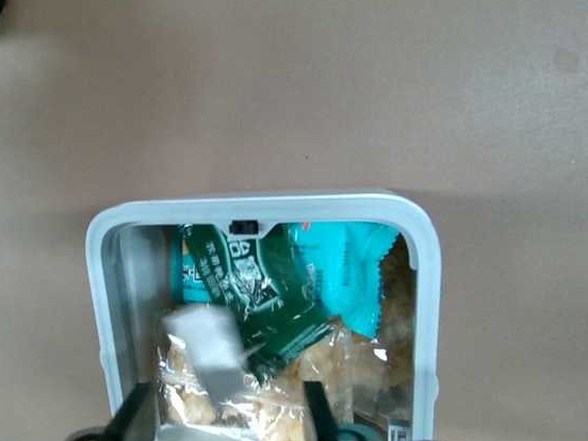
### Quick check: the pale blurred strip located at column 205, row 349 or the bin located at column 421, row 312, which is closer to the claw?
pale blurred strip

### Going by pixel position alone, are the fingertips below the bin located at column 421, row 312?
yes

